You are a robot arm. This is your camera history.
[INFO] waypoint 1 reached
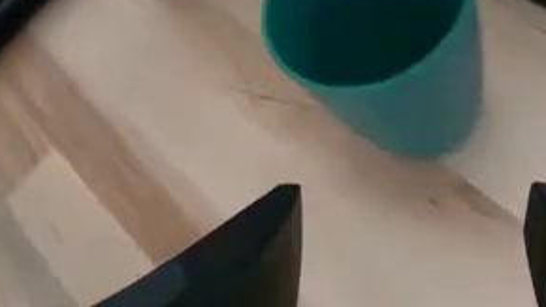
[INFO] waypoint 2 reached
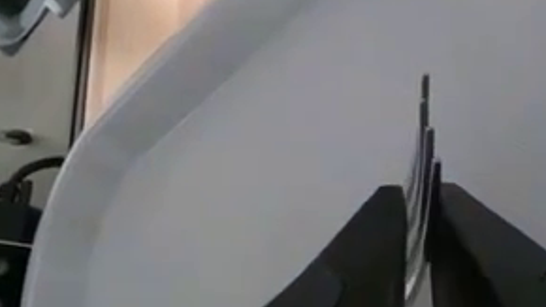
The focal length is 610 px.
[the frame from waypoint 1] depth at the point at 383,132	24.0 centimetres
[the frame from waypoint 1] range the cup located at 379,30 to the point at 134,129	16.4 centimetres
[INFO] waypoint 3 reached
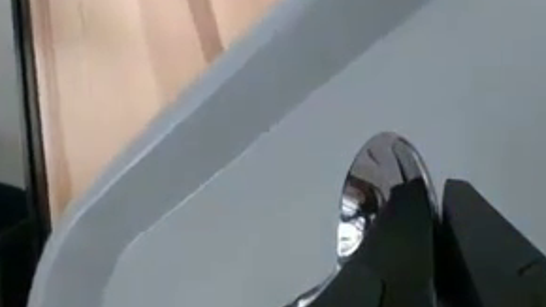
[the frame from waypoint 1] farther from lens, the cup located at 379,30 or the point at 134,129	the point at 134,129
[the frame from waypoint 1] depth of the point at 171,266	7.6 centimetres
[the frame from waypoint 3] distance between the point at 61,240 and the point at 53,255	0.7 centimetres
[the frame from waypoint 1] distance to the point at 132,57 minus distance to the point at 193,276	31.7 centimetres
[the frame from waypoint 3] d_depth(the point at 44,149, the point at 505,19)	18.3 centimetres
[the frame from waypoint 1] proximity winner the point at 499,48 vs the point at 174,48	the point at 499,48
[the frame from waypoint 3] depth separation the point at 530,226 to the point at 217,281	8.2 centimetres
